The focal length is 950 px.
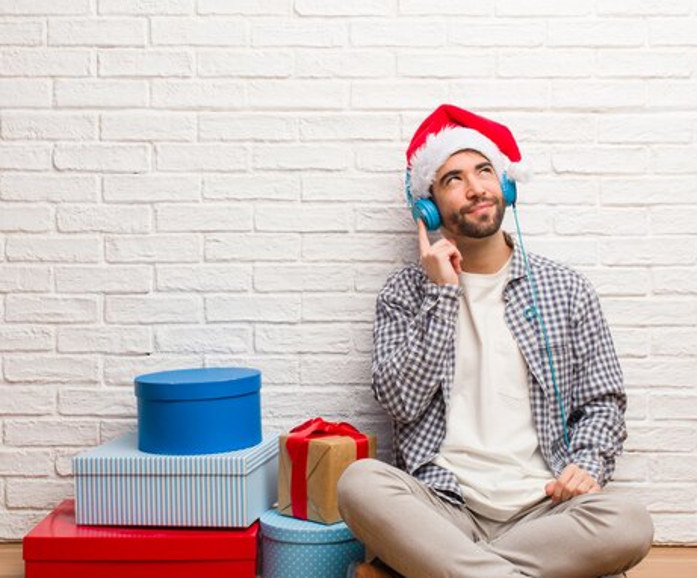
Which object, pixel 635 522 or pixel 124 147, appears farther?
pixel 124 147

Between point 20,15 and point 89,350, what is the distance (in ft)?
2.96

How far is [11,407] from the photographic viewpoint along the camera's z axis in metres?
2.52

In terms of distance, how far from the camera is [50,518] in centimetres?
227

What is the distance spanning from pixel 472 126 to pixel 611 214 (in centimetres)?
48

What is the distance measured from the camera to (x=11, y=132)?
2.51 meters

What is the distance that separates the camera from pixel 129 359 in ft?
8.27

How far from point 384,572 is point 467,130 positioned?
1.05 meters

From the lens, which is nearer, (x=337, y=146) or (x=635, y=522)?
(x=635, y=522)

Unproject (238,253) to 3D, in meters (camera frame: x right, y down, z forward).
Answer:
(-0.29, -0.09, 2.53)

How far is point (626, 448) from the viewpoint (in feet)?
8.27

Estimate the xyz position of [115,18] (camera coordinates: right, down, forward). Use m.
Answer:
(-0.61, -0.71, 2.50)

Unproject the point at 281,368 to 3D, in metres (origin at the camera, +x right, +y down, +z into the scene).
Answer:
(-0.18, 0.21, 2.53)

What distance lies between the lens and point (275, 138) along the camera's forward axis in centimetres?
252

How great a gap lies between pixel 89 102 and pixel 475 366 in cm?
122

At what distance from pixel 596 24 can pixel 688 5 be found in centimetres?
24

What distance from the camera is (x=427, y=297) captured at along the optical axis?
2224 mm

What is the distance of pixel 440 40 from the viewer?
251 centimetres

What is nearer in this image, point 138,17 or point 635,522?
point 635,522

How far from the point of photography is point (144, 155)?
251 cm

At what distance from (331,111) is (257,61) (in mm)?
236
